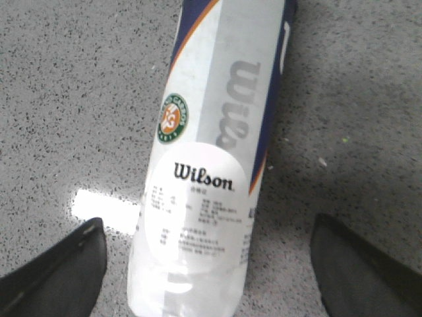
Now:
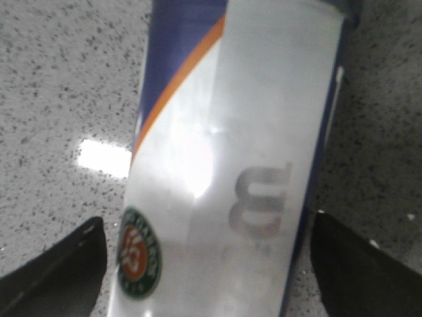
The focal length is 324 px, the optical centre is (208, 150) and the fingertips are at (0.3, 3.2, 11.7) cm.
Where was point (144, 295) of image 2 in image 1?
[176, 137]
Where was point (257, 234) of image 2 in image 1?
[243, 99]
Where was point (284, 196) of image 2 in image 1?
[256, 81]
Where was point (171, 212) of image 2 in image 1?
[194, 88]
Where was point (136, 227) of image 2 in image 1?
[173, 103]
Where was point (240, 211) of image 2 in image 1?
[232, 84]
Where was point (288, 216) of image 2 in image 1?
[259, 92]
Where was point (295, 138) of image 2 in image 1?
[262, 50]
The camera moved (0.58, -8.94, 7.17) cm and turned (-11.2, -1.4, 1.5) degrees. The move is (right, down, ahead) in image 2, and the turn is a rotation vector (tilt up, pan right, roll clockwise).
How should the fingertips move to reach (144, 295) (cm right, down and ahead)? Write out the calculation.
In image 1: (176, 137)
Lens distortion: small
With the camera's turn undone = (176, 137) rotated by (11.2, 1.4, -1.5) degrees = (182, 73)
Disparity in y = 73 − 295 = -222 px
Pixels from centre = 73 − 150 = -77 px
Depth = (focal length × move down − pixels from centre × move ahead) ÷ disparity = (324 × (-8.94) − (-77) × 7.17) ÷ (-222) = (-2896.56 − (-552.09)) ÷ (-222) = -2344.47 ÷ (-222) = 10.6 cm
Right of the camera = (x − centre x) × depth ÷ focal length = (144 − 208) × 10.6 ÷ 324 = -2.1 cm
Down from the camera = (y − centre y) × depth ÷ focal length = (295 − 150) × 10.6 ÷ 324 = 4.7 cm
Offset = (right, down, depth) − fingertips = (-2.1, 4.7, 10.6) − (0.3, 3.2, 11.7) = (-2.4, 1.5, -1.1) cm
If I closed now, would that point be between the fingertips? maybe
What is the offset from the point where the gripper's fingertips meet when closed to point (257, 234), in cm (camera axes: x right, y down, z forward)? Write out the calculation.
In image 1: (243, 99)
Lens distortion: small
With the camera's turn undone = (243, 99) rotated by (11.2, 1.4, -1.5) degrees = (251, 30)
Disparity in y = 30 − 234 = -204 px
Pixels from centre = 30 − 150 = -120 px
Depth = (focal length × move down − pixels from centre × move ahead) ÷ disparity = (324 × (-8.94) − (-120) × 7.17) ÷ (-204) = (-2896.56 − (-860.4)) ÷ (-204) = -2036.16 ÷ (-204) = 10.0 cm
Right of the camera = (x − centre x) × depth ÷ focal length = (257 − 208) × 10.0 ÷ 324 = 1.5 cm
Down from the camera = (y − centre y) × depth ÷ focal length = (234 − 150) × 10.0 ÷ 324 = 2.6 cm
Offset = (right, down, depth) − fingertips = (1.5, 2.6, 10.0) − (0.3, 3.2, 11.7) = (1.2, -0.6, -1.7) cm
If I closed now, would that point be between the fingertips? maybe
